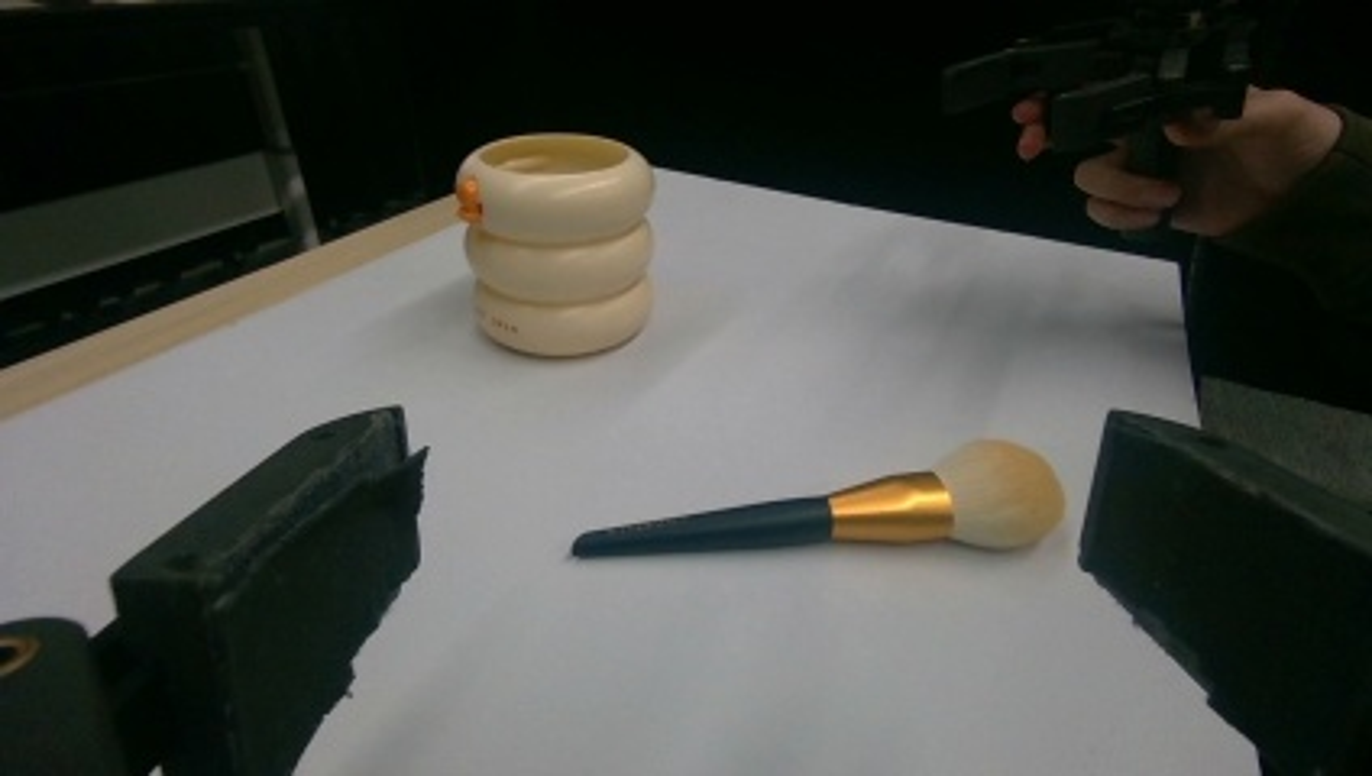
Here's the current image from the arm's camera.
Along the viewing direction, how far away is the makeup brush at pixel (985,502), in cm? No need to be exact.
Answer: It's 26 centimeters away.
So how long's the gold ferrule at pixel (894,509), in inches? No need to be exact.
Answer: It's 2 inches long.
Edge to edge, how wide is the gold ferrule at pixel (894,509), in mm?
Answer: 25 millimeters, roughly.
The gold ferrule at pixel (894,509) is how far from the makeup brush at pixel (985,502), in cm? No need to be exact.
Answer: Approximately 3 centimeters.
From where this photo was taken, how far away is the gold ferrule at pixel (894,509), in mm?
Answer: The depth is 269 millimeters.
